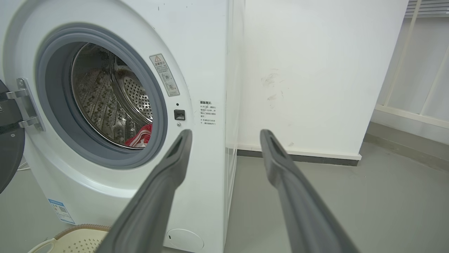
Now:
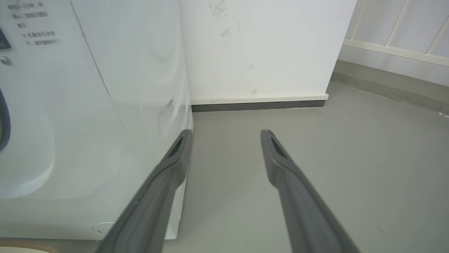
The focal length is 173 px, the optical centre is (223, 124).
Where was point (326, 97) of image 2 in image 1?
[359, 158]
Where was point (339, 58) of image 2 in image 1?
[374, 121]
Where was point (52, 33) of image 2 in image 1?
[214, 120]
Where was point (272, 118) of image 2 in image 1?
[306, 170]
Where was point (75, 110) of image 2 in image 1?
[205, 152]
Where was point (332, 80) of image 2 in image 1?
[367, 142]
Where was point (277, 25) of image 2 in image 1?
[314, 95]
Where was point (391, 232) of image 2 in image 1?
out of view
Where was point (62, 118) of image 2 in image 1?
[197, 155]
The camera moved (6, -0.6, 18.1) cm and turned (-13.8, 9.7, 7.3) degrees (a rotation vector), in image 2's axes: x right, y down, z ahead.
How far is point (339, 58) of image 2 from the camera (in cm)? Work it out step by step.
Match in image 1: (374, 121)
Lens distortion: too large to triangulate
Estimated depth ≈ 123.7 cm
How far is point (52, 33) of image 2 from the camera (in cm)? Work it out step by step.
Match in image 1: (214, 120)
Lens distortion: too large to triangulate
Estimated depth ≈ 13.3 cm
